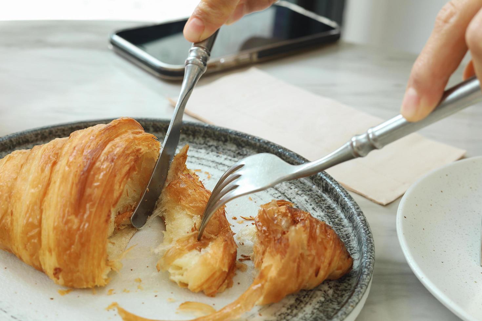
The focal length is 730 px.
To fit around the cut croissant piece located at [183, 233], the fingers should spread 32 millimetres.
